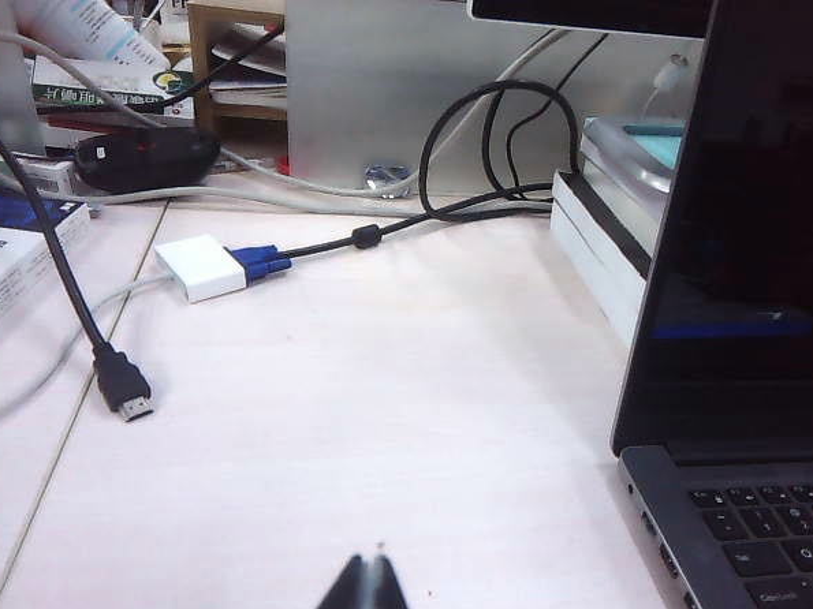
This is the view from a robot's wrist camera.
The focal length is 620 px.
- fingertips → the blue connector seen at column 260, row 262: 0.348m
